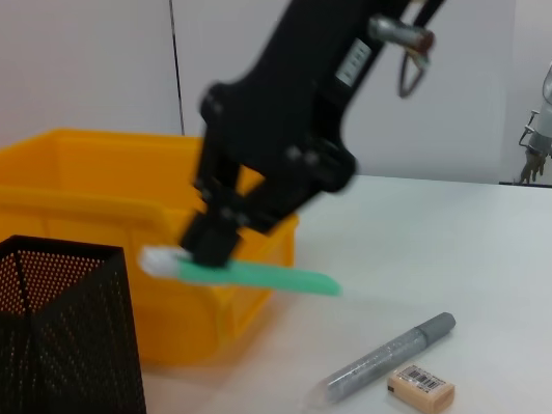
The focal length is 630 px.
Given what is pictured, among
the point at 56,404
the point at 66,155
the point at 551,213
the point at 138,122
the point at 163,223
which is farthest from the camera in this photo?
the point at 138,122

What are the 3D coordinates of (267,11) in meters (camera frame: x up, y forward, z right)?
(0.234, 0.757, -0.011)

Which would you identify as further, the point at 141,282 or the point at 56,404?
the point at 141,282

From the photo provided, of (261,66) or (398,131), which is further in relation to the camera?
(398,131)

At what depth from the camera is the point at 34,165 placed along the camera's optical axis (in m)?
0.509

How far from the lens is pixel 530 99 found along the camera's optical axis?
235.8 cm

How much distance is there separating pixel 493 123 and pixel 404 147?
103 millimetres

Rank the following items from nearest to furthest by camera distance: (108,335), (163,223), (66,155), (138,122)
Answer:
1. (108,335)
2. (163,223)
3. (66,155)
4. (138,122)

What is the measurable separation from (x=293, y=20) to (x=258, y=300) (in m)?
0.219

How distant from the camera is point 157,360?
417mm

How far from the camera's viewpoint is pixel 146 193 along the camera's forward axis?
0.517 metres

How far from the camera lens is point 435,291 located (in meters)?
0.501

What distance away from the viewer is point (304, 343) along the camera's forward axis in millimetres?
440

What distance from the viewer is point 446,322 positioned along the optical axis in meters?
0.437

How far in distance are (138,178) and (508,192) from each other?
0.408m

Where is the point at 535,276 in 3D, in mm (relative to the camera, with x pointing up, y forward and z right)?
(-56, 515, 209)

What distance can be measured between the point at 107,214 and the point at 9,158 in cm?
15.8

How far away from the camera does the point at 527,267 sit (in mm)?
532

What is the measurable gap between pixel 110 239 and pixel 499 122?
50.7 centimetres

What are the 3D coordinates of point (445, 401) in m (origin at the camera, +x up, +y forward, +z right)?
(-0.111, 0.364, 0.097)

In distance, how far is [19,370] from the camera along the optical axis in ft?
0.922

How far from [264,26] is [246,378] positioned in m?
0.487

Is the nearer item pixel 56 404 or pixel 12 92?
pixel 56 404
